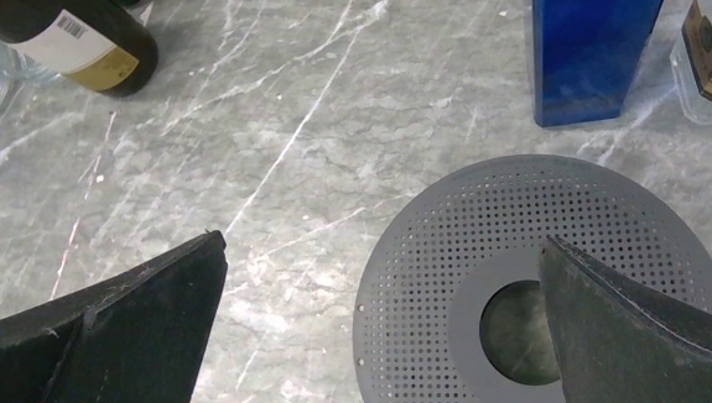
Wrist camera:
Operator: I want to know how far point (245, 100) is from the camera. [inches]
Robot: It's about 18.1 inches away.
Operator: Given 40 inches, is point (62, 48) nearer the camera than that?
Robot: Yes.
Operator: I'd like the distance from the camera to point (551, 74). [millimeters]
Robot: Close to 293 millimeters.
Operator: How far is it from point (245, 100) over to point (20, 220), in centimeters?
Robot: Roughly 23.6 centimeters in a straight line.
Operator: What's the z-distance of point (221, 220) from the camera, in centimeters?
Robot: Close to 43.8 centimeters.
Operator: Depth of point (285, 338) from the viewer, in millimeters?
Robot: I'd estimate 397 millimeters.
